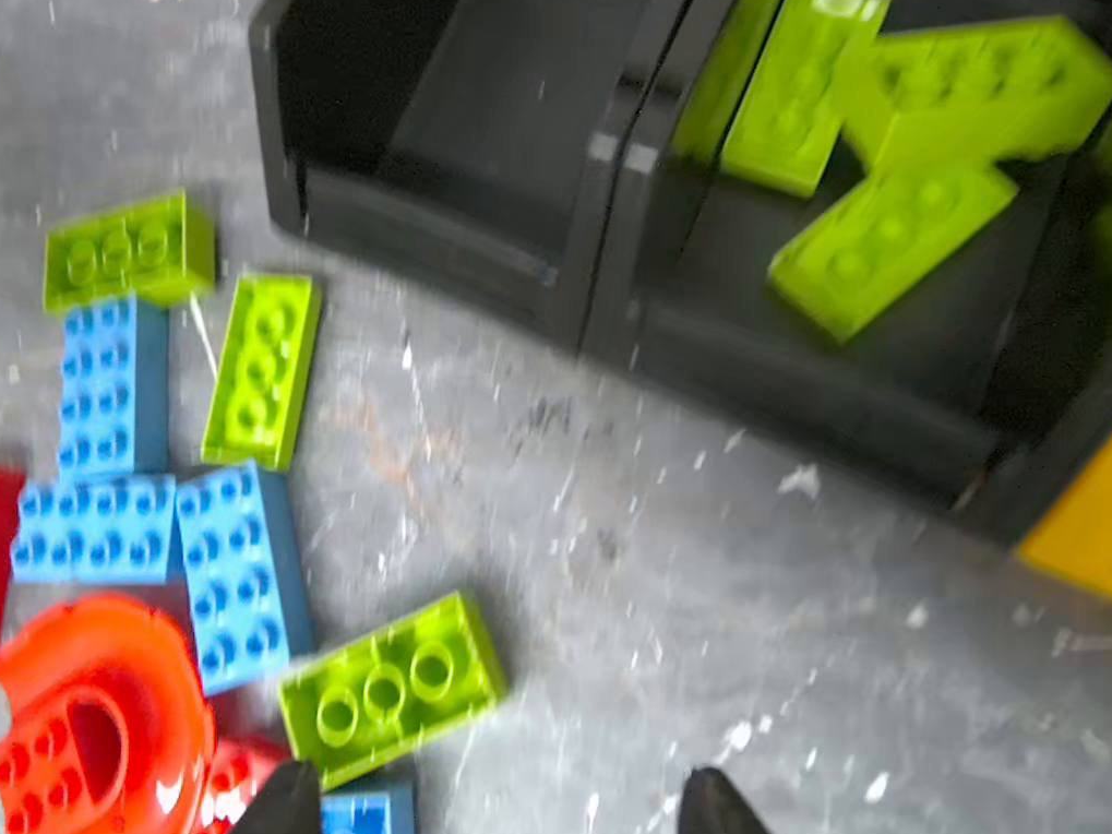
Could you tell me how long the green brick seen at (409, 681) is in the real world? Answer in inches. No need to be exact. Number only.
3

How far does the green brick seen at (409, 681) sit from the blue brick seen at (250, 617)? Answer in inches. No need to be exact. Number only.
2

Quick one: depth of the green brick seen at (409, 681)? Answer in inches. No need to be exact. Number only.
9

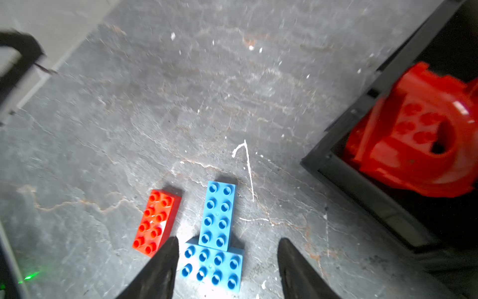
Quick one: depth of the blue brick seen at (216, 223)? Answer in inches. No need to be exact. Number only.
7

